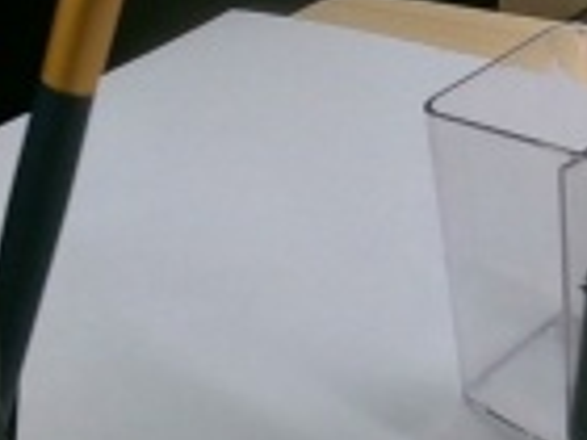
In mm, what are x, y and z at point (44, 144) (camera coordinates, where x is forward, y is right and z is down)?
(120, -34, -10)

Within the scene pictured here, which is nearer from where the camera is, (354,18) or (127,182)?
(127,182)

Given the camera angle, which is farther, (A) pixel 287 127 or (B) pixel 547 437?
(A) pixel 287 127

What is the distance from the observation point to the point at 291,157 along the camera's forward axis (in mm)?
444

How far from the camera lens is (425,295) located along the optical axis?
33.6 centimetres

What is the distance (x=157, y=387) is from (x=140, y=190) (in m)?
0.150

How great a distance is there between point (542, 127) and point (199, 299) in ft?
0.500

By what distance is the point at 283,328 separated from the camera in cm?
33.3

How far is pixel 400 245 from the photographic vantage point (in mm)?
366

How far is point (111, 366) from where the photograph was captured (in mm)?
331

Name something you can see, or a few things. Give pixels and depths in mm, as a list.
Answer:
- pen (81, 10): 115 mm

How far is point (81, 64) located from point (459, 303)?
0.171 meters

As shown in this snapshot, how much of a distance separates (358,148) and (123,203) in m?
0.115

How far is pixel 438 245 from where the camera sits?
361mm

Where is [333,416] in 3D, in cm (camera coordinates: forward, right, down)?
(29.1, 1.2, 6.3)

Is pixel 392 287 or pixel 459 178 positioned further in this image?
pixel 392 287

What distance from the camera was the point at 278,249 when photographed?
1.239 ft

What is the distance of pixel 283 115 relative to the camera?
484 millimetres
